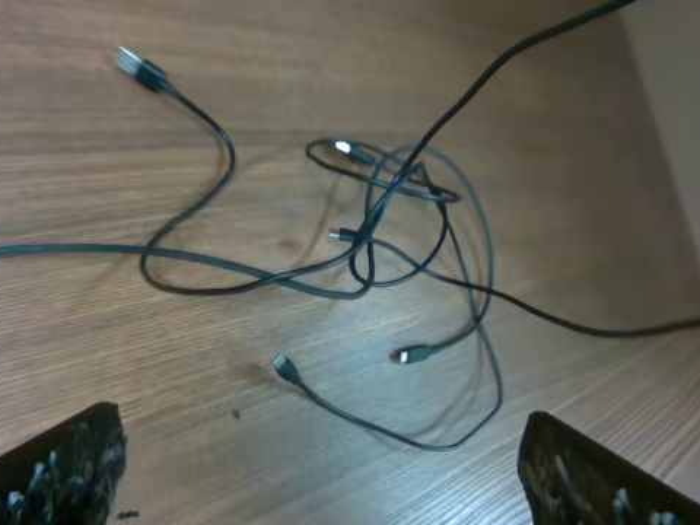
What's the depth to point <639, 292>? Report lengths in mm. It's roughly 614mm from the lens.
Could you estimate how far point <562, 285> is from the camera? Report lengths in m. Estimated at 0.517m.
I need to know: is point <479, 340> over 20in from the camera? no
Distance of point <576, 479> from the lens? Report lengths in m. Depth: 0.077m.
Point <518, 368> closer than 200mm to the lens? no
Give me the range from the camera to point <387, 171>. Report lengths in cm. Its depth is about 40.0cm.
